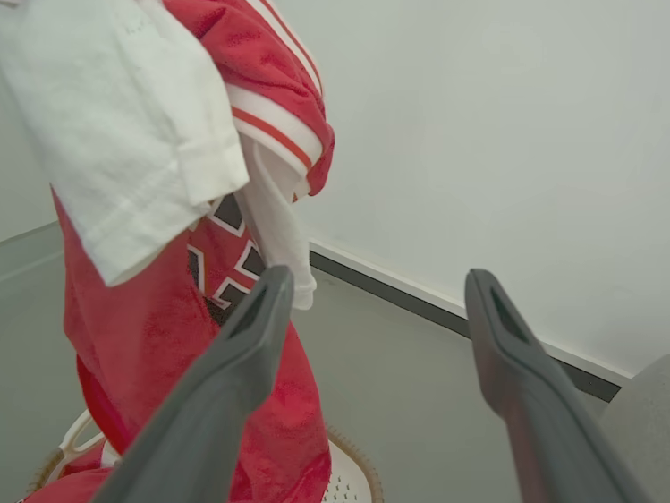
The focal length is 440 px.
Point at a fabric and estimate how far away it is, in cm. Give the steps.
Location: (85, 46)
Edge pixels: (34, 143), (200, 44)
Size in pixels = √((200 − 34)² + (143 − 44)²) = 193 px
Actual size ≈ 5.8 cm
Depth = focal length × actual size / size in pixels = 440 × 5.8 / 193 = 13.2 cm
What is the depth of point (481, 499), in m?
0.585
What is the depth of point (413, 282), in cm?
84.9
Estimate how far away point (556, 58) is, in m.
0.576
